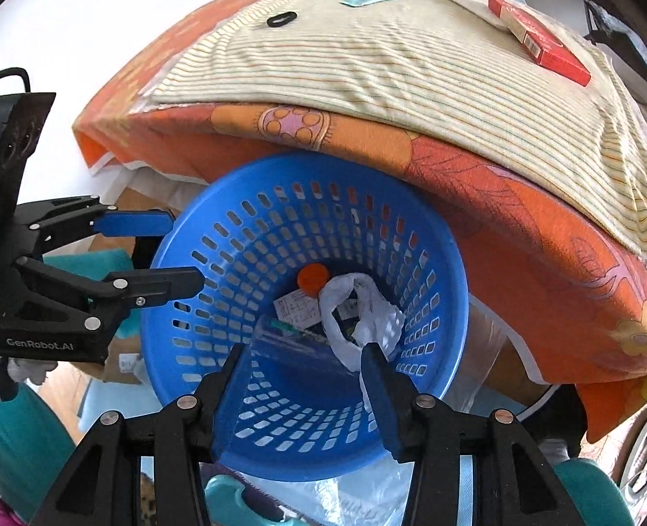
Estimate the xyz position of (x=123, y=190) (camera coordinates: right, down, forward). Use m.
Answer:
(-0.657, -0.254, 0.714)

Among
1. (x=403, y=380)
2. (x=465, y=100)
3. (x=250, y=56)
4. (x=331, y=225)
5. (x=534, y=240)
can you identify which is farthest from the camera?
(x=331, y=225)

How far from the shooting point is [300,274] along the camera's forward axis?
0.390 m

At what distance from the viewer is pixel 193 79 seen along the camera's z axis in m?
0.222

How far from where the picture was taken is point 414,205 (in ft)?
0.599

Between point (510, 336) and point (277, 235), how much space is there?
298 mm

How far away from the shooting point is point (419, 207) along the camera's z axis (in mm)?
180

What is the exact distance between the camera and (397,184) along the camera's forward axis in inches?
7.37

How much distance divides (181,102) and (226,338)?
0.268m

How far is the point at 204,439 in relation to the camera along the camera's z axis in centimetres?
5.9

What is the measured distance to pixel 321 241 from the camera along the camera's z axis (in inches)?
13.54

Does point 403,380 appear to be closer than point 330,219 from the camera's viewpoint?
Yes

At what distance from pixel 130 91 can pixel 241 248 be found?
368mm

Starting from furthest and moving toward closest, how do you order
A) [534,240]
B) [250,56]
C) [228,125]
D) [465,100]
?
[250,56] → [228,125] → [465,100] → [534,240]

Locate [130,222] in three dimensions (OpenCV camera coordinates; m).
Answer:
(-0.131, -0.030, 0.154)

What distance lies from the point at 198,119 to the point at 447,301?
0.790 feet

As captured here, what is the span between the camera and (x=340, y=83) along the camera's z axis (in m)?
0.164

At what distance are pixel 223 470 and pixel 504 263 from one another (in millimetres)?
503

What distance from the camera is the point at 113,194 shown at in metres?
0.691

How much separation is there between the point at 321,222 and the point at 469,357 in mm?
291

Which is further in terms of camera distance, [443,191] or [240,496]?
[240,496]

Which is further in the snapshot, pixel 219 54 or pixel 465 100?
pixel 219 54

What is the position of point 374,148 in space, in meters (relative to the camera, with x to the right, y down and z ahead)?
(0.029, -0.065, 0.146)
